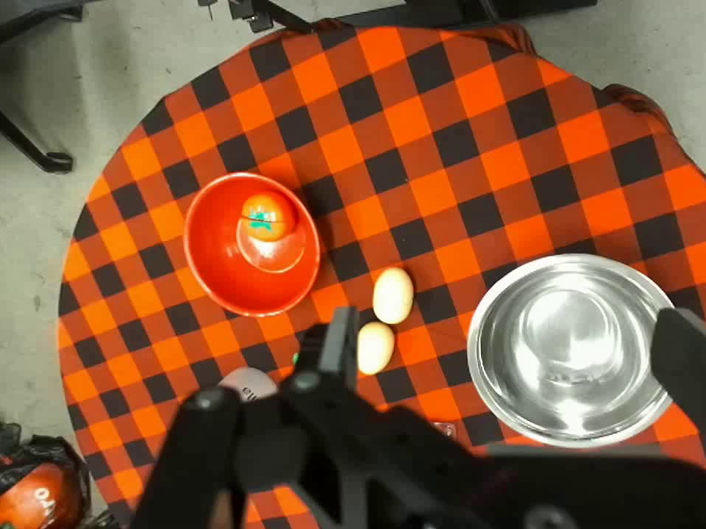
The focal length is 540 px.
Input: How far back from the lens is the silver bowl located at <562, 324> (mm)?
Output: I'd say 573 millimeters.
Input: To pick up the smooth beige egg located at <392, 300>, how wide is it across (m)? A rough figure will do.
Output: 0.04 meters wide.
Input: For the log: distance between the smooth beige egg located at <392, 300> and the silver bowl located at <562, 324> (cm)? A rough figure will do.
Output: I get 18 centimeters.
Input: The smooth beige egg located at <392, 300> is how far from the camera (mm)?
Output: The camera is 579 millimeters from the smooth beige egg located at <392, 300>.
